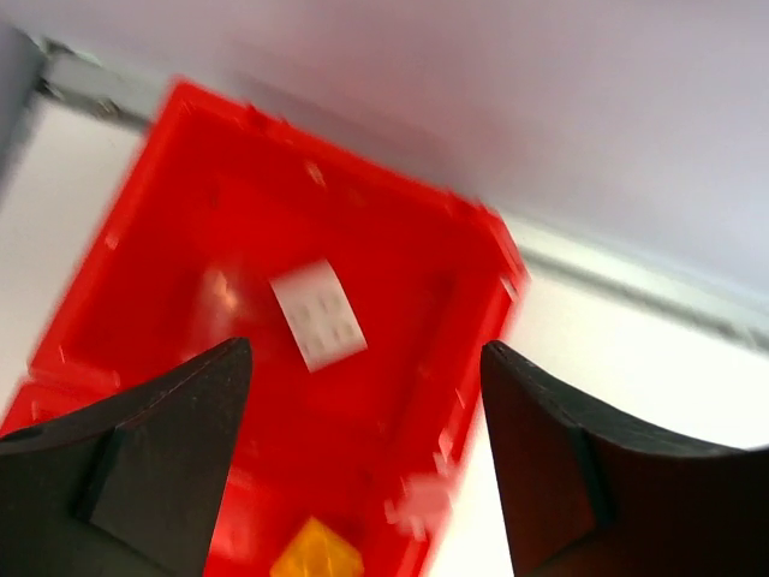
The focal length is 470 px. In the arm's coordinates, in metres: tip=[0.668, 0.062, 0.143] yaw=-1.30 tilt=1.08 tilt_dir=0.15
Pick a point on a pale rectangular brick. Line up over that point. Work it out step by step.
Pale rectangular brick: pixel (317, 315)
Spot straight below the gripper: (326, 362)
Offset right in the image ≈ -0.007 m
Offset up in the image ≈ 0.023 m
Image right, in the arm's axes = (cos(yaw), sin(yaw)) = (cos(-1.30), sin(-1.30)) = (0.267, -0.964)
Image up, in the arm's axes = (-sin(yaw), cos(yaw)) = (0.964, 0.267)
Move = offset right × image right + offset up × image up = -0.007 × (0.267, -0.964) + 0.023 × (0.964, 0.267) = (0.020, 0.013) m
New position = tip + move = (0.668, 0.062) + (0.020, 0.013) = (0.688, 0.075) m
Distance to move = √(0.020² + 0.013²) = 0.024 m
Lined up before the move (within 0.02 m)? 0.024 ≥ 0.02, so no
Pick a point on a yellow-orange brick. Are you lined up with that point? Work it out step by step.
Yellow-orange brick: pixel (315, 554)
Spot straight below the gripper: (326, 362)
Offset right in the image ≈ -0.004 m
Offset up in the image ≈ -0.090 m
Image right, in the arm's axes = (cos(yaw), sin(yaw)) = (cos(-1.30), sin(-1.30)) = (0.267, -0.964)
Image up, in the arm's axes = (-sin(yaw), cos(yaw)) = (0.964, 0.267)
Move = offset right × image right + offset up × image up = -0.004 × (0.267, -0.964) + (-0.090) × (0.964, 0.267) = (-0.088, -0.020) m
New position = tip + move = (0.668, 0.062) + (-0.088, -0.020) = (0.580, 0.042) m
Distance to move = √((-0.088)² + (-0.020)²) = 0.090 m
Lined up (within 0.02 m)? 0.090 ≥ 0.02, so no
